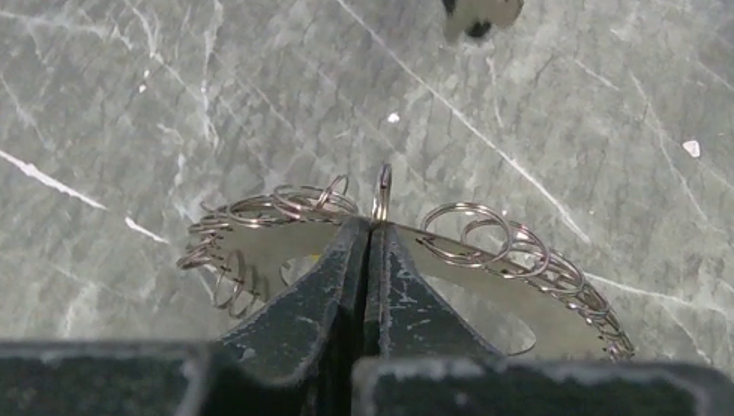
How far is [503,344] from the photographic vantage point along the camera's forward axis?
11.84 inches

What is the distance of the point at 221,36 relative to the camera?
385mm

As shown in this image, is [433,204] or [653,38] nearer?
[433,204]

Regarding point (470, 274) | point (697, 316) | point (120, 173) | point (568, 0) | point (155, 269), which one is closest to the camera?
point (470, 274)

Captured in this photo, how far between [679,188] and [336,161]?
0.178 metres

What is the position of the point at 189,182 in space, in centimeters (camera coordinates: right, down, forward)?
(-9.2, -1.4, 34.5)

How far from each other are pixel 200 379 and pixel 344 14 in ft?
1.222

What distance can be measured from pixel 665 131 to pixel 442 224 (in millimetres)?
133

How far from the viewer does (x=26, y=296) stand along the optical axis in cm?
32.5

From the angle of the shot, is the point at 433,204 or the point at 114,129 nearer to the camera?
the point at 433,204

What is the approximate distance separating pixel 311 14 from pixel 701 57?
0.230m

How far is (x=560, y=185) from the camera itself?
330 millimetres

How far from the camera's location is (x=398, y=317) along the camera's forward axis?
0.297 ft

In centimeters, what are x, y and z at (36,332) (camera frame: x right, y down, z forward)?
(-15.5, 5.8, 31.7)

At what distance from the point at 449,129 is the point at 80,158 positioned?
20.0 cm

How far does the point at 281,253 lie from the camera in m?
0.175

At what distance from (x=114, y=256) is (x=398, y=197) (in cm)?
14.4

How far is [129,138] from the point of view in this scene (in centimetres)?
35.9

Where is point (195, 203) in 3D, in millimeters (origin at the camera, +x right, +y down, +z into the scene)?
(-88, -3, 340)

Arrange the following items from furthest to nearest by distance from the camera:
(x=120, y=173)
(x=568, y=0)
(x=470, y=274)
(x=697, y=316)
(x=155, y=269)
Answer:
(x=568, y=0)
(x=120, y=173)
(x=155, y=269)
(x=697, y=316)
(x=470, y=274)

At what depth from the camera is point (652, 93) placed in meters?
0.349

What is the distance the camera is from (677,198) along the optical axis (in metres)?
0.322

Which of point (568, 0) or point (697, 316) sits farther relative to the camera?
point (568, 0)
